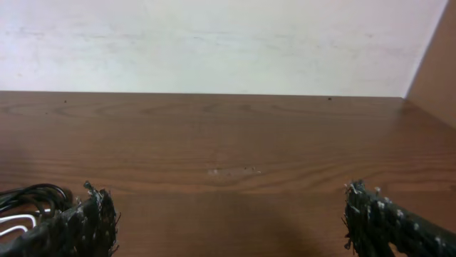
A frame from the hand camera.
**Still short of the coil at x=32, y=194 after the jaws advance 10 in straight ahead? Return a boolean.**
false

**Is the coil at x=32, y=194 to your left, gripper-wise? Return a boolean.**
true

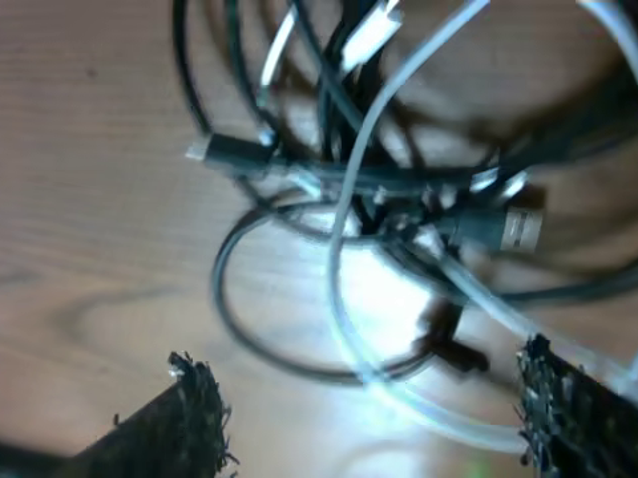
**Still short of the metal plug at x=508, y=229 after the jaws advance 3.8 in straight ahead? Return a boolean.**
false

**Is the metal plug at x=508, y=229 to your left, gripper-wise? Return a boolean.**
false

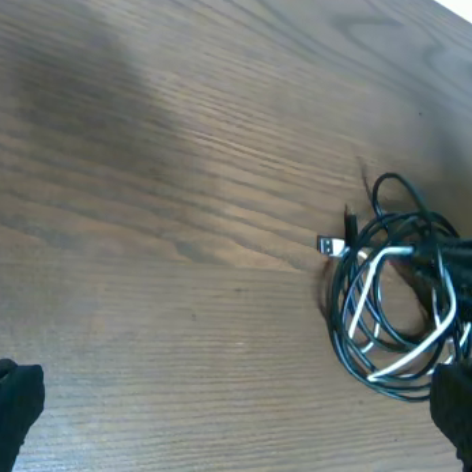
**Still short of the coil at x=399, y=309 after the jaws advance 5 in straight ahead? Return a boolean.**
true

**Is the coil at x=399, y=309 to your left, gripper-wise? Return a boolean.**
false

